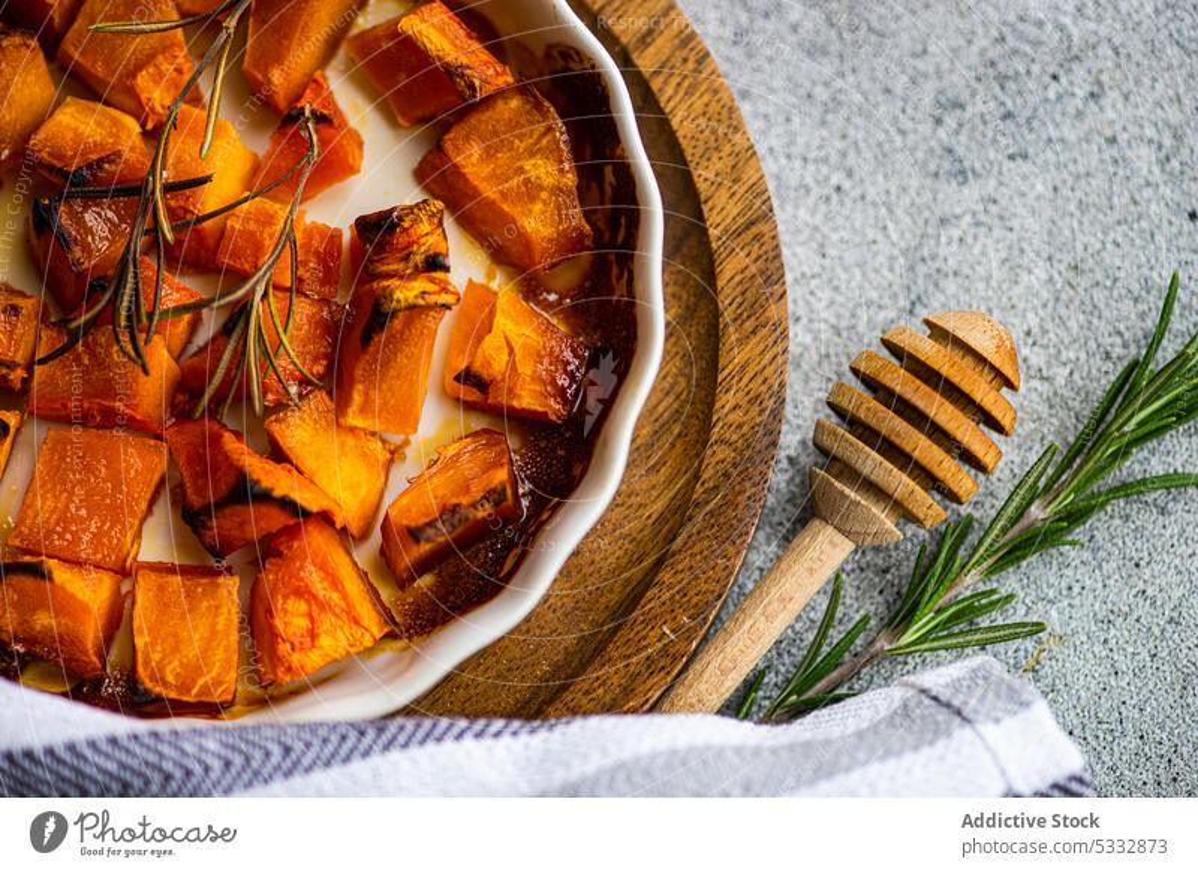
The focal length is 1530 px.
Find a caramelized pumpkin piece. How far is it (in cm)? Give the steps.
Position in the image: (393, 318)
Endpoints: (375, 431), (417, 204)
Apparent span = sqrt((417 - 375)^2 + (431 - 204)^2) = 231 px
Actual span: about 4.2 cm
Distance from the camera = focal length * actual span / apparent span = 1530 * 4.2 / 231 = 27.8 cm
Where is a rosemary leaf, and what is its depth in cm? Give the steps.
Position in the image: (971, 638)
Endpoints: (885, 654), (1047, 626)
Apparent span = sqrt((1047 - 885)^2 + (654 - 626)^2) = 164 px
Actual span: about 3.2 cm
Distance from the camera = focal length * actual span / apparent span = 1530 * 3.2 / 164 = 29.9 cm
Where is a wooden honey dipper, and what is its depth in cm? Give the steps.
Position in the image: (873, 476)
Endpoints: (685, 710), (999, 324)
Apparent span = sqrt((999 - 685)^2 + (710 - 324)^2) = 498 px
Actual span: about 9.6 cm
Distance from the camera = focal length * actual span / apparent span = 1530 * 9.6 / 498 = 29.5 cm
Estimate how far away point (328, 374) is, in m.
0.28
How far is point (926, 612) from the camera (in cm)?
30.3
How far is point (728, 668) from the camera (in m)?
0.30
